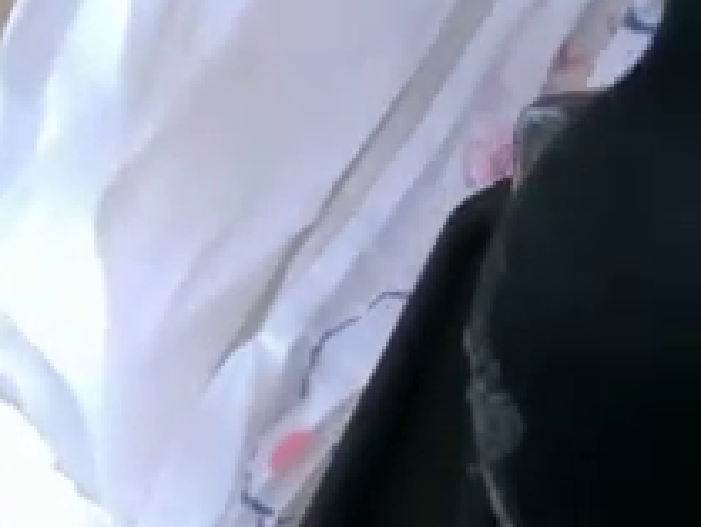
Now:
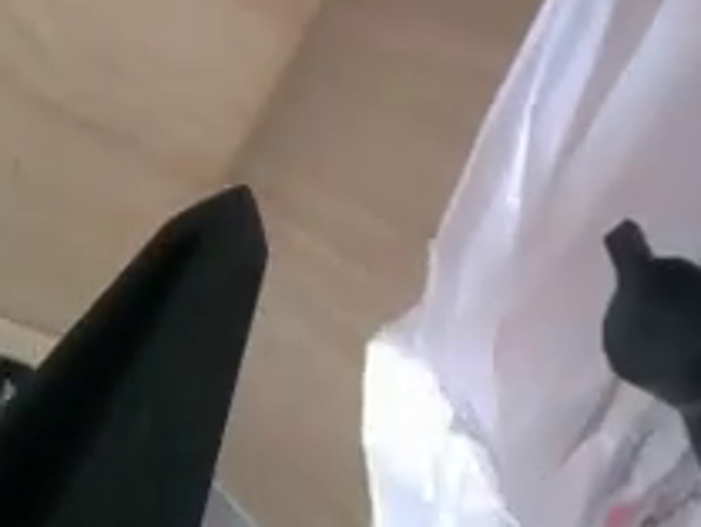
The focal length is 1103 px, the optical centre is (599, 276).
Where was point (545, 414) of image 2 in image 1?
[182, 309]
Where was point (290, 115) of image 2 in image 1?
out of view
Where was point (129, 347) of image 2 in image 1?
on the gripper
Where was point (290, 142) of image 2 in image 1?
out of view
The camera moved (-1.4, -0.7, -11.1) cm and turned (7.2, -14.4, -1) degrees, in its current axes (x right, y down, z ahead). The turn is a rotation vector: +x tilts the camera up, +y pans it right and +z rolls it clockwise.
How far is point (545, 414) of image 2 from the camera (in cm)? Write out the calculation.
Match in image 1: (182, 309)
Lens distortion: small
Corrected for the turn = (182, 309) rotated by (-7.2, 14.4, 1) degrees = (473, 439)
Shift in x = 473 - 545 = -72 px
Pixels from centre = 473 - 599 = -126 px
Depth = (focal length * move right - pixels from centre * move ahead) / shift = (1103 * (-1.4) - (-126) * (-11.1)) / (-72) = (-1544.2 - 1398.6) / (-72) = -2942.8 / (-72) = 40.9 cm
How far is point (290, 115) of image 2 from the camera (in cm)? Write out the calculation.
Match in image 1: out of view, so can't triangulate
Depth by eye: about 65.9 cm
